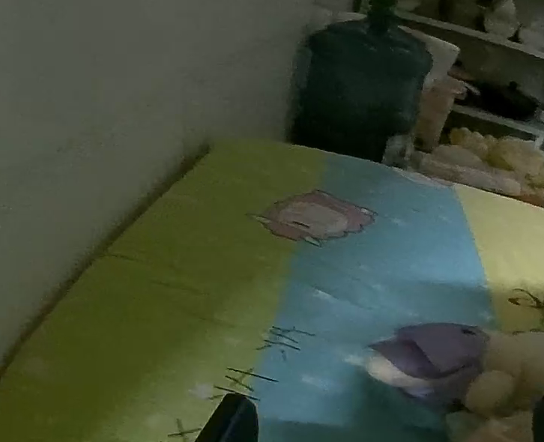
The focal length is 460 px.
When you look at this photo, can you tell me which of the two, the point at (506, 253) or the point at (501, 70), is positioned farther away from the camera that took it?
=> My answer is the point at (501, 70).
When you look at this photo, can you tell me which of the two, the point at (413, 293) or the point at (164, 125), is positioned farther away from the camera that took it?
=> My answer is the point at (164, 125).
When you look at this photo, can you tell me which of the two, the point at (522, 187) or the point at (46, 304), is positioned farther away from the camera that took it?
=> My answer is the point at (522, 187).
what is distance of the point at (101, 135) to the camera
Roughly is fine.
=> 27 centimeters or so.
